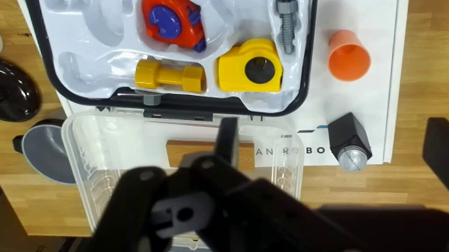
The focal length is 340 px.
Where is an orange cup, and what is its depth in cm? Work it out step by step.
Position in the image: (350, 59)
Opposite edges: (328, 55), (369, 55)
Size in the image = 369 - 328 = 41 px
Real size ≈ 4.0 cm
Distance = focal length × real size / size in the image = 340 × 4.0 / 41 = 33.2 cm
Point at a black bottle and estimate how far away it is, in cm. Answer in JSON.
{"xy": [348, 131], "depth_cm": 39.0}
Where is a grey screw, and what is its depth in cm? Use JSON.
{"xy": [287, 26], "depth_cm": 31.6}
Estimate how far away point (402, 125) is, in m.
0.542
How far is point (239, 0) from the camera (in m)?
0.340
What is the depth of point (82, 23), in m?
0.336
